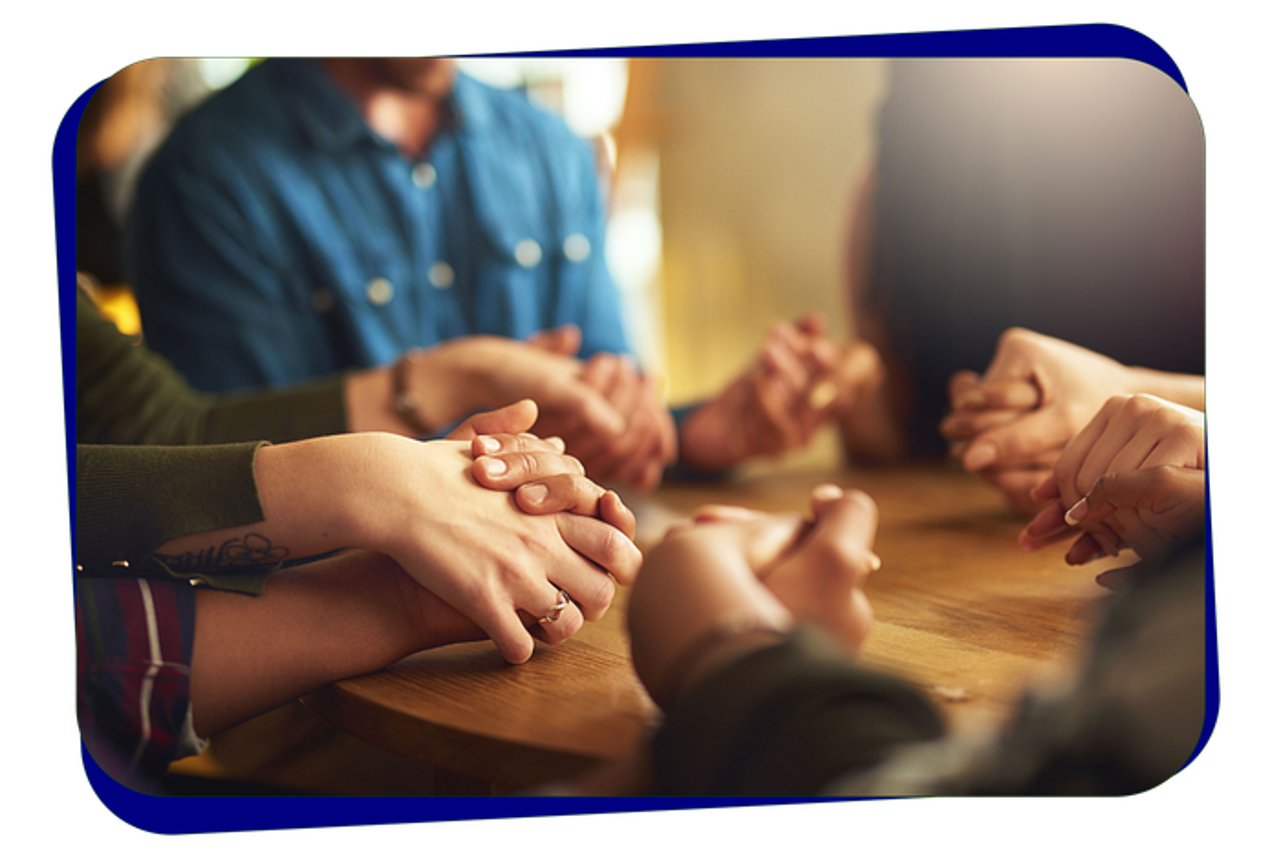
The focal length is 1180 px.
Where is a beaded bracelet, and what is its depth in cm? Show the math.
Location: (407, 397)
Opposite edges: (398, 361), (419, 436)
Apparent span = sqrt((419 - 398)**2 + (436 - 361)**2) = 78 px
Real span ~ 5.8 cm
Distance = focal length * real span / apparent span = 1180 * 5.8 / 78 = 87.7 cm
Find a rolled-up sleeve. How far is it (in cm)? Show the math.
Location: (134, 673)
Opposite edges: (130, 578), (139, 785)
Apparent span = sqrt((139 - 130)**2 + (785 - 578)**2) = 207 px
Real span ~ 12.0 cm
Distance = focal length * real span / apparent span = 1180 * 12.0 / 207 = 68.4 cm
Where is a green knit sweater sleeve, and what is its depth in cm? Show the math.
Location: (172, 405)
Opposite edges: (75, 377), (344, 430)
Apparent span = sqrt((344 - 75)**2 + (430 - 377)**2) = 274 px
Real span ~ 18.7 cm
Distance = focal length * real span / apparent span = 1180 * 18.7 / 274 = 80.5 cm
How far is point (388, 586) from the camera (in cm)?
67.7
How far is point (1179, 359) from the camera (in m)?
0.789
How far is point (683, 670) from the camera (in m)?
0.644
